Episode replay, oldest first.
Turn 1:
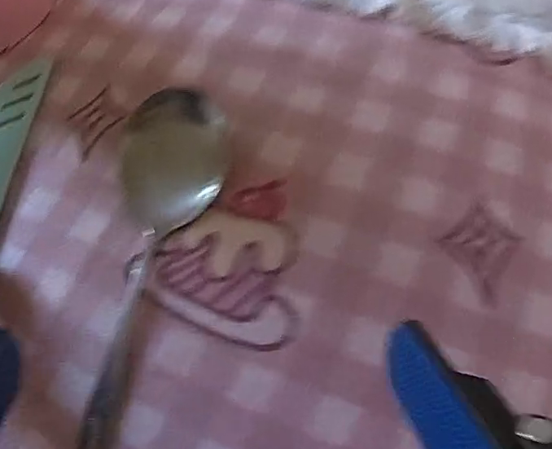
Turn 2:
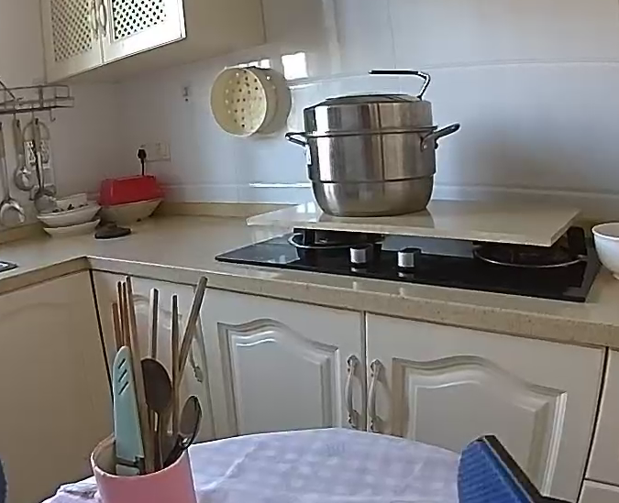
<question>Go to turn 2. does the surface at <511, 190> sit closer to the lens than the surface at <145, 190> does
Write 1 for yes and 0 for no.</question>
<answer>1</answer>
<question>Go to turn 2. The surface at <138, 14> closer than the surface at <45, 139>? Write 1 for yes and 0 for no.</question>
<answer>1</answer>
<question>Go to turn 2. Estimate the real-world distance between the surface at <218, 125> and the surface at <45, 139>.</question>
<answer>approx. 24.9 inches</answer>
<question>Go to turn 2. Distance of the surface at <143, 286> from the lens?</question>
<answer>approx. 50.5 inches</answer>
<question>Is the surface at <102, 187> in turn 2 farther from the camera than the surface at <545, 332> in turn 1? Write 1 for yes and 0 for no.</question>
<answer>1</answer>
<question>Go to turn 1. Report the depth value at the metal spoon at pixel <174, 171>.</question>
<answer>approx. 6.4 inches</answer>
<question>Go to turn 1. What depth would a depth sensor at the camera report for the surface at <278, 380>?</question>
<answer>approx. 5.3 inches</answer>
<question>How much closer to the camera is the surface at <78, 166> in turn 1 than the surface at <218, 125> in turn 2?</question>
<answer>65.0 inches</answer>
